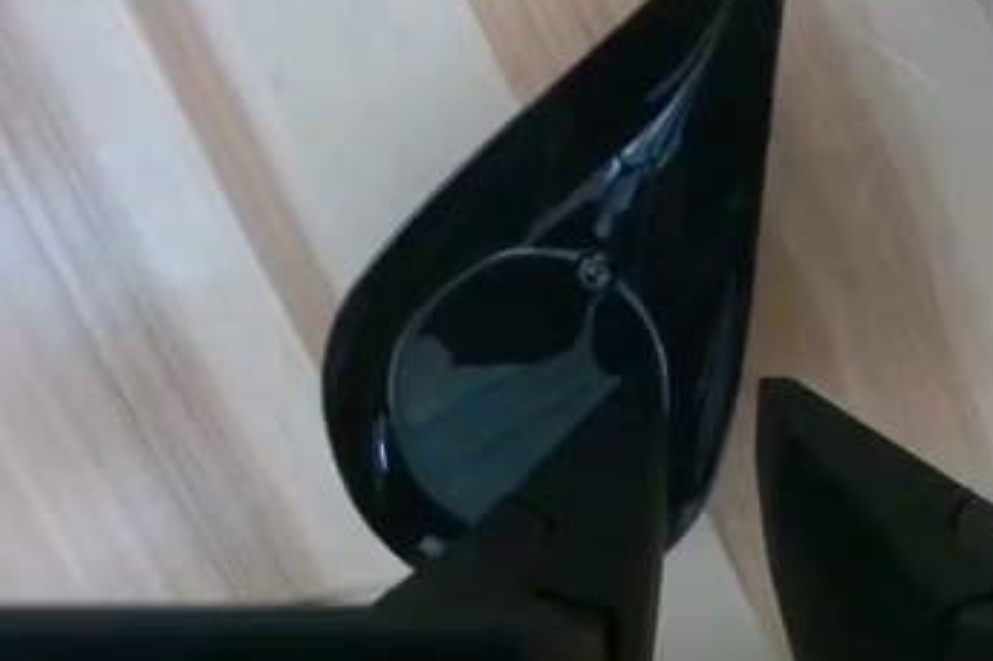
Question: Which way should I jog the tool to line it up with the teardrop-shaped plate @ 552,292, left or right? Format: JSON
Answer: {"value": "left"}

